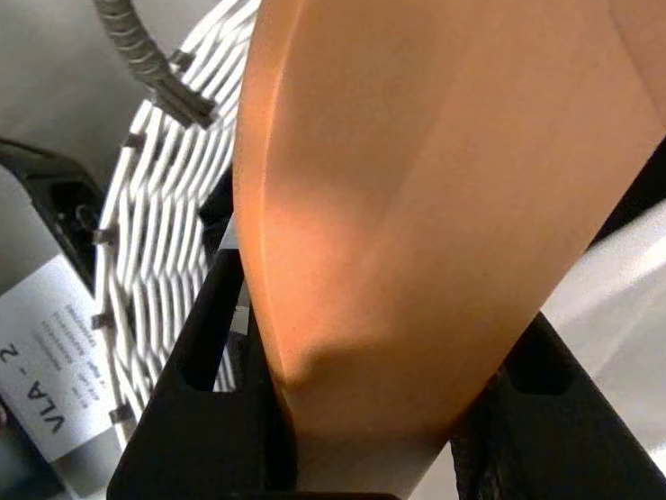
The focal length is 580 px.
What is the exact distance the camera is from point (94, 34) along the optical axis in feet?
1.925

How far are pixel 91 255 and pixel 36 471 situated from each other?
0.158 metres

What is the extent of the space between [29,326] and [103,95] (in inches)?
12.82

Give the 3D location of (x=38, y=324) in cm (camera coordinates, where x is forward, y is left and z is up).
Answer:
(35.6, 18.2, -4.6)

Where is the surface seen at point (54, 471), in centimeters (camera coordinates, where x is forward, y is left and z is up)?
(38.3, 18.4, -14.6)

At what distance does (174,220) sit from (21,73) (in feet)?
1.464

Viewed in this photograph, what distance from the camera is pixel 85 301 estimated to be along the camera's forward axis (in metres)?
0.346

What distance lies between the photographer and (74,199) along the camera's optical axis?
382mm

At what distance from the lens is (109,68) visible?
23.38 inches

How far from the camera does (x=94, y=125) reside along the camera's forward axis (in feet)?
1.998

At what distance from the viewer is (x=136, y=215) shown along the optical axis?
0.260 m

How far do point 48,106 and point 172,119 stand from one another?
44.1 cm

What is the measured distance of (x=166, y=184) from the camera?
0.266m

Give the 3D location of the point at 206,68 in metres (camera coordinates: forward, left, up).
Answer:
(0.240, 0.053, 0.076)

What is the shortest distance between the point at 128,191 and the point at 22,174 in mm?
142

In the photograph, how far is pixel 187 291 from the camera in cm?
30.8

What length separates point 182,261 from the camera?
29.5 centimetres

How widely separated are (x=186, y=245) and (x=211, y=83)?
85 millimetres
